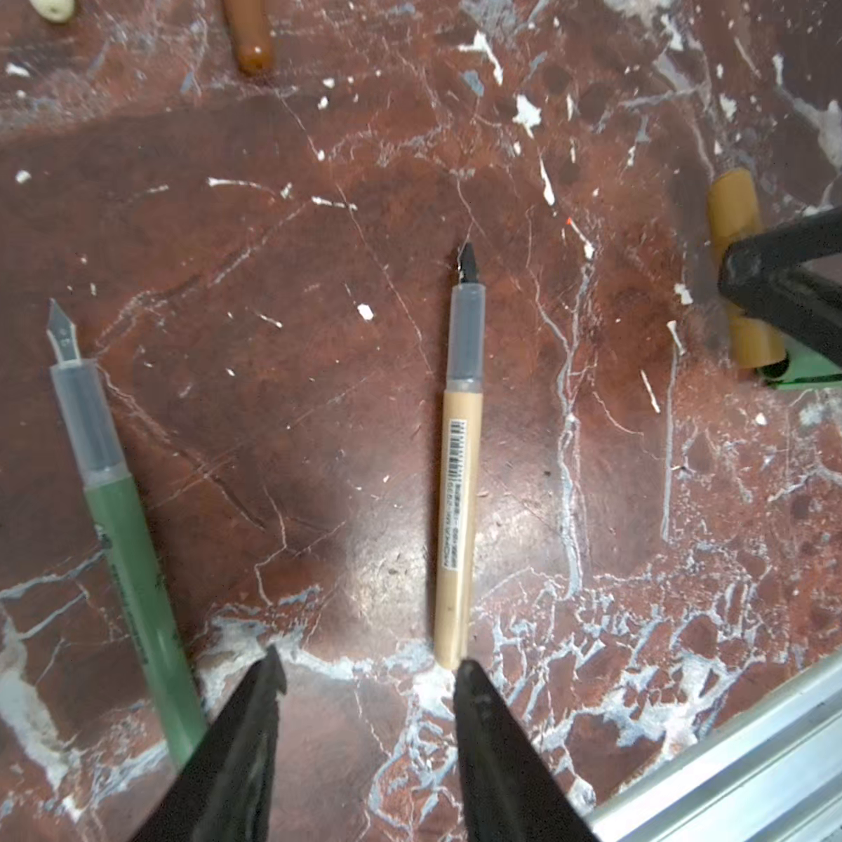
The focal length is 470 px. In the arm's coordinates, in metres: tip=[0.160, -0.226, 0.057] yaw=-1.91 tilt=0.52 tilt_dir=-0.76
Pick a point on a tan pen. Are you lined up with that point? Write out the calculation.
Tan pen: pixel (457, 510)
Spot straight below the gripper: (323, 598)
Gap right in the image ≈ 0.039 m
Gap up in the image ≈ 0.025 m
Image right, in the arm's axes = (cos(yaw), sin(yaw)) = (cos(-1.91), sin(-1.91)) = (-0.333, -0.943)
Image up, in the arm's axes = (-sin(yaw), cos(yaw)) = (0.943, -0.333)
Move = gap right × image right + gap up × image up = 0.039 × (-0.333, -0.943) + 0.025 × (0.943, -0.333) = (0.011, -0.045) m
Goal = tip + move = (0.160, -0.226) + (0.011, -0.045) = (0.171, -0.271) m
Distance to move = √(0.011² + (-0.045)²) = 0.046 m
Lined up (within 0.02 m)? 0.046 ≥ 0.02, so no
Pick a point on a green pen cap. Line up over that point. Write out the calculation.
Green pen cap: pixel (802, 372)
Spot straight below the gripper: (323, 598)
Gap right in the image ≈ 0.172 m
Gap up in the image ≈ 0.066 m
Image right, in the arm's axes = (cos(yaw), sin(yaw)) = (cos(-1.91), sin(-1.91)) = (-0.333, -0.943)
Image up, in the arm's axes = (-sin(yaw), cos(yaw)) = (0.943, -0.333)
Move = gap right × image right + gap up × image up = 0.172 × (-0.333, -0.943) + 0.066 × (0.943, -0.333) = (0.005, -0.184) m
Goal = tip + move = (0.160, -0.226) + (0.005, -0.184) = (0.165, -0.410) m
Distance to move = √(0.005² + (-0.184)²) = 0.184 m
Lined up already (within 0.02 m)? 0.184 ≥ 0.02, so no
